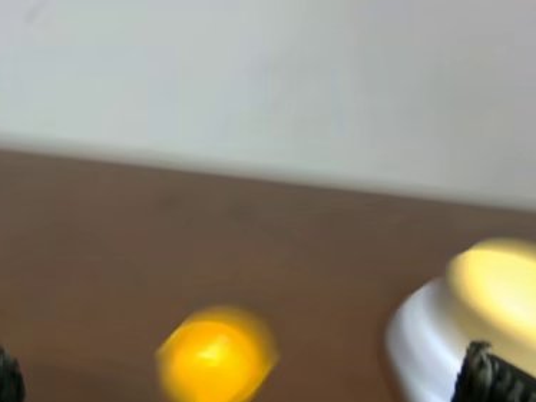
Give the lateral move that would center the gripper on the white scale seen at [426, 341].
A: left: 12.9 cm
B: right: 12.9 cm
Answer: B
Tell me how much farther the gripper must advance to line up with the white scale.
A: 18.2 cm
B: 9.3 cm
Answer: A
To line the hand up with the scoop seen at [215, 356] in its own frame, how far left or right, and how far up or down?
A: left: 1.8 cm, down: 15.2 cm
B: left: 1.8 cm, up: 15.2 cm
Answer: A
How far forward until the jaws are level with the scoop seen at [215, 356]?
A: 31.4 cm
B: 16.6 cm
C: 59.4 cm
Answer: B
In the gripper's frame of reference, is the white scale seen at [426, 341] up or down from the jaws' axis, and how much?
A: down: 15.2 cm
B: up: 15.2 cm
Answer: A
